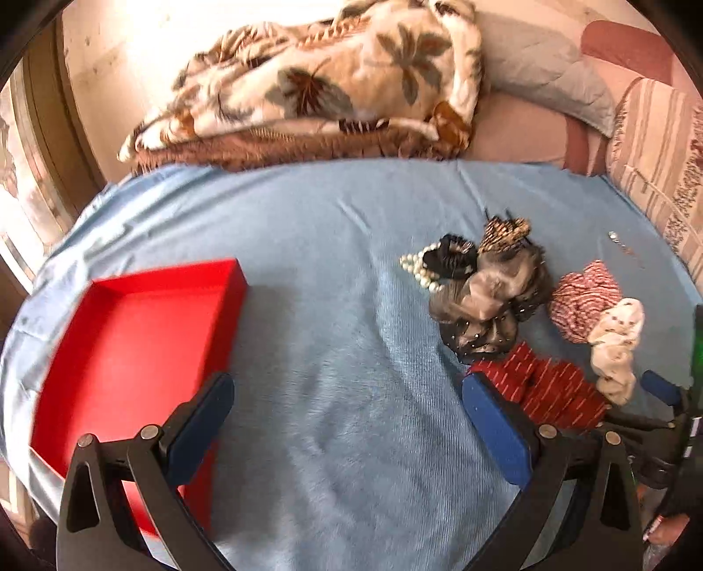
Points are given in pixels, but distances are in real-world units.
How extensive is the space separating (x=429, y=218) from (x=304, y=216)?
0.492 feet

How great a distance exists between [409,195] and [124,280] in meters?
0.377

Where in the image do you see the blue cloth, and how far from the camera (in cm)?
(334, 308), 22.5 cm

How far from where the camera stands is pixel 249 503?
0.122 m

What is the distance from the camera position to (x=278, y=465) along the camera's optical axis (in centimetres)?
14.1

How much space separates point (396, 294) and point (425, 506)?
0.553 ft

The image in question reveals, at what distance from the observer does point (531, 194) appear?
333 mm

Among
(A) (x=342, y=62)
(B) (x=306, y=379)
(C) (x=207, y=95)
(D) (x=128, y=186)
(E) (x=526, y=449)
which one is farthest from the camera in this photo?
(D) (x=128, y=186)

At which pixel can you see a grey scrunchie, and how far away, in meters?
(488,299), 0.145 meters

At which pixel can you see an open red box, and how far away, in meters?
(132, 343), 0.203 meters

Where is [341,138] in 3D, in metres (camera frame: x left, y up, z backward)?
(0.014, 0.273, -0.416)

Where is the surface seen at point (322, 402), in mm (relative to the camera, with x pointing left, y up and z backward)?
(18, -73, -171)

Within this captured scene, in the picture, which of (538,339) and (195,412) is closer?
(195,412)

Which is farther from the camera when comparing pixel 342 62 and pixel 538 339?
pixel 342 62

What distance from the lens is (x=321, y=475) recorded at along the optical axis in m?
0.137

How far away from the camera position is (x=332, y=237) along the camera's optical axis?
0.286 metres

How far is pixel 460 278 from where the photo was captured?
0.222 m

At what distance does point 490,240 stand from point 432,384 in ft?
0.404

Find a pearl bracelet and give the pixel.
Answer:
(422,270)

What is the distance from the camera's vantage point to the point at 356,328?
210 millimetres

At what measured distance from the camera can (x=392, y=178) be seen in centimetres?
37.2

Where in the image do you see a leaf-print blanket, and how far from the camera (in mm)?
[317,84], 335 mm

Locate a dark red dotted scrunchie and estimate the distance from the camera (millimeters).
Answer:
[545, 387], 122 millimeters
